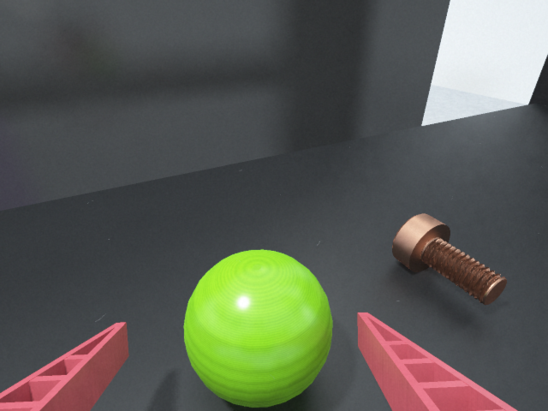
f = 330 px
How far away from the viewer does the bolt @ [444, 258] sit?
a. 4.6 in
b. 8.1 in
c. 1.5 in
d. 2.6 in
b.
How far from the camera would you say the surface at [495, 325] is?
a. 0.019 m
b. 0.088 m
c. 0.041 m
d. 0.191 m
d.
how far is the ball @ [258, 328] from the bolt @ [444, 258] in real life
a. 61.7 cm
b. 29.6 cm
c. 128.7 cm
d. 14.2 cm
d.
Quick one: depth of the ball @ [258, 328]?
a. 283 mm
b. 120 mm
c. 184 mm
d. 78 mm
b.
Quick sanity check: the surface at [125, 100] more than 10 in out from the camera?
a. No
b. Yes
b.
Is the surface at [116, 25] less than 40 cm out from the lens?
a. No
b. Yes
a.
